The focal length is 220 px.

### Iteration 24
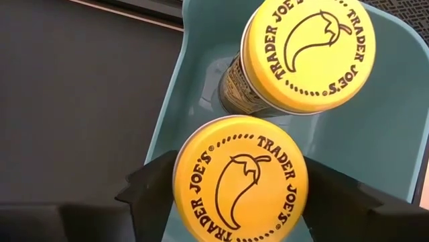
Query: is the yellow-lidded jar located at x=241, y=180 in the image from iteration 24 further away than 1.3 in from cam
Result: yes

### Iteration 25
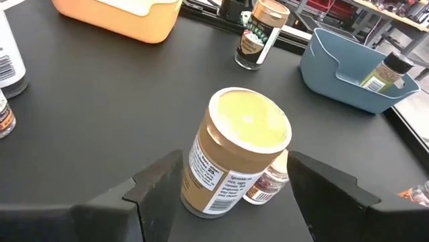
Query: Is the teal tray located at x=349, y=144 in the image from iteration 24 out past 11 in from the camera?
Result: no
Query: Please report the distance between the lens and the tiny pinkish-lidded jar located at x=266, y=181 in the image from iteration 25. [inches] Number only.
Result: 7.7
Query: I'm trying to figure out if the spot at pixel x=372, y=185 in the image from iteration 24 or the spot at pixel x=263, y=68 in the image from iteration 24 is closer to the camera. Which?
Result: spot at pixel x=263, y=68 in the image from iteration 24
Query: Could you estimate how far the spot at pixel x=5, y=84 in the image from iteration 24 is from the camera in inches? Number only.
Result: 6.5
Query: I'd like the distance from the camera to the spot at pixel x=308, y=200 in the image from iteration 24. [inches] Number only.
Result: 3.4
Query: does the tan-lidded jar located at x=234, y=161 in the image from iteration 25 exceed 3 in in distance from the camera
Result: yes
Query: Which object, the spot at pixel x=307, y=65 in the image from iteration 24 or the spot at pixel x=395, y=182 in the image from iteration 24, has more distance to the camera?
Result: spot at pixel x=395, y=182 in the image from iteration 24
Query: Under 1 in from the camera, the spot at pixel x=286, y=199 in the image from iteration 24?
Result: no
